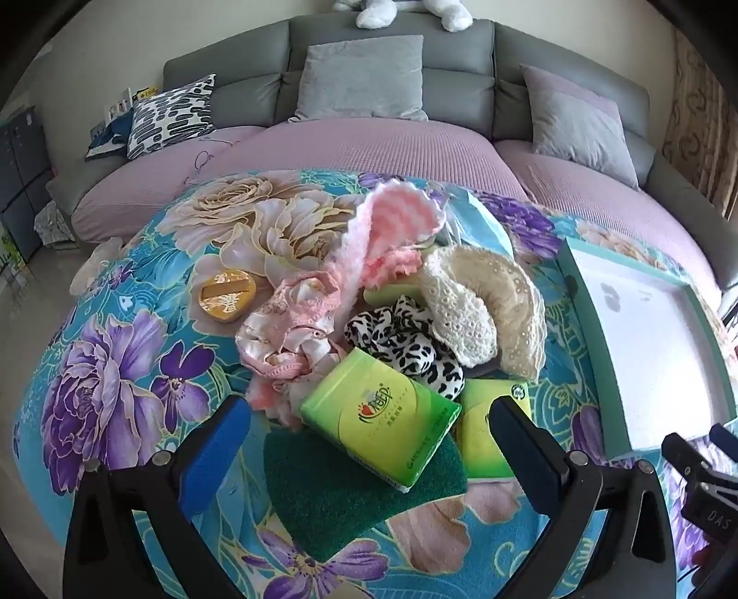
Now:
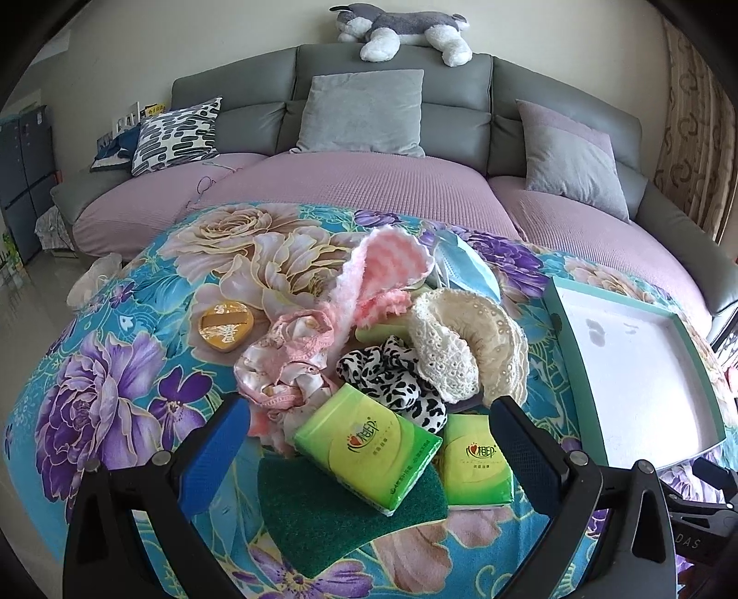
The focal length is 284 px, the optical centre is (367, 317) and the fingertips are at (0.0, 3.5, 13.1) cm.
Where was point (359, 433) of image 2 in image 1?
[372, 401]
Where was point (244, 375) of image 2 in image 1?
[246, 345]
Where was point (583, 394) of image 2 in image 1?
[602, 359]
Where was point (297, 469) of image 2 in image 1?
[305, 444]
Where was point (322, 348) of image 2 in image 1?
[328, 310]
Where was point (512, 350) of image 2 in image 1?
[532, 310]
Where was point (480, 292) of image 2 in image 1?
[494, 250]
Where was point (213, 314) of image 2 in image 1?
[214, 284]
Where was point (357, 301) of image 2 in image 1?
[365, 260]
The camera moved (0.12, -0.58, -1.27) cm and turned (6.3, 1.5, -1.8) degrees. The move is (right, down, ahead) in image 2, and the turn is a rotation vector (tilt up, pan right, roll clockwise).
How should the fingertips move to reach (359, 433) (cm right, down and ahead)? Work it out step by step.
In image 1: (372, 401)
Lens distortion: small
Corrected for the turn = (372, 401) rotated by (-6.3, -1.5, 1.8) degrees = (361, 436)
Shift in y = 436 - 433 = 3 px, too small to triangulate
Estimated depth ≈ 13.4 cm
Right of the camera ≈ -0.4 cm
Down from the camera ≈ 5.8 cm
Offset = (right, down, depth) - fingertips = (-0.4, 5.8, 13.4) - (0.0, 3.5, 13.1) = (-0.4, 2.3, 0.3) cm
If I closed now, would that point be between the fingertips? no
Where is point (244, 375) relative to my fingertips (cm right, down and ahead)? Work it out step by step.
In image 1: (246, 345)
Lens distortion: too large to triangulate
Estimated depth ≈ 17.1 cm
Right of the camera ≈ -8.1 cm
Down from the camera ≈ 3.8 cm
Offset = (right, down, depth) - fingertips = (-8.1, 3.8, 17.1) - (0.0, 3.5, 13.1) = (-8.1, 0.3, 4.0) cm
If I closed now, would that point be between the fingertips? no
